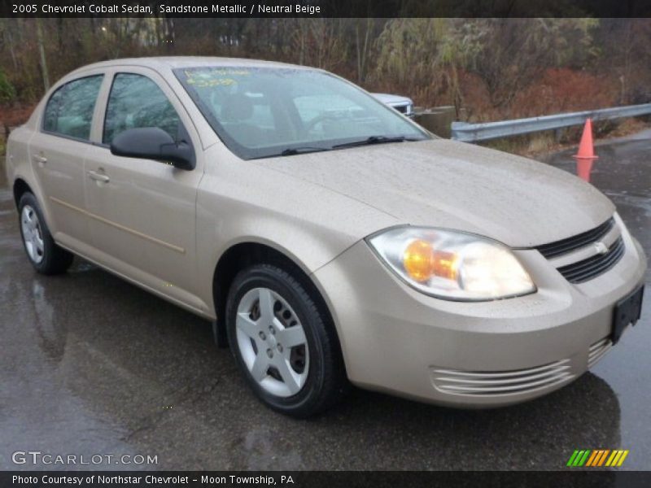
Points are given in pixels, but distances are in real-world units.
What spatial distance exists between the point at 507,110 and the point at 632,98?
6.09 meters

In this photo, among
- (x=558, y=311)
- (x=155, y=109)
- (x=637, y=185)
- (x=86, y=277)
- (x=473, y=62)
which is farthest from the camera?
(x=473, y=62)

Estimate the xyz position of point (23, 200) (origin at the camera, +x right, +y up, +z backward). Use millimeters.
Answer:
(-2451, 353, -4953)

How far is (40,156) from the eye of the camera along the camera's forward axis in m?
4.48

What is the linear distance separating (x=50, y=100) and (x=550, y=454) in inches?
168

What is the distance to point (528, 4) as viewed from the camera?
17984 mm

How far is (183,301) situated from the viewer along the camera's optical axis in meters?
3.27

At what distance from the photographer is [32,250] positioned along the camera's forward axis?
495 centimetres

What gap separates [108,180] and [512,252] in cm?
243

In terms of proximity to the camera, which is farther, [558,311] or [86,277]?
[86,277]

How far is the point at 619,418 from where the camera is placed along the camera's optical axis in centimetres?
277

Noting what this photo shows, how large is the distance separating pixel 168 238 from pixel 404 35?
1416cm

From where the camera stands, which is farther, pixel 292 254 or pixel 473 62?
pixel 473 62

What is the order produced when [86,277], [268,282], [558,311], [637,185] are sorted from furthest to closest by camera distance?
[637,185]
[86,277]
[268,282]
[558,311]

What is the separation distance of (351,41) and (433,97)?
4559mm

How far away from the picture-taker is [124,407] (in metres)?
2.93

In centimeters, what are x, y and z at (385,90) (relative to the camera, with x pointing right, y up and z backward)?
(150, 384, -1530)

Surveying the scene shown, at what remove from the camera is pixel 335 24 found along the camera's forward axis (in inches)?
682

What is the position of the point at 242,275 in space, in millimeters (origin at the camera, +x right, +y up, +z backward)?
(-384, -146, -2840)

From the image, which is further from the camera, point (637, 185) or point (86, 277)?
point (637, 185)

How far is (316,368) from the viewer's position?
8.38 ft

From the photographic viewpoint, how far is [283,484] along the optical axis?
2.40 meters

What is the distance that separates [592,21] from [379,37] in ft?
28.8
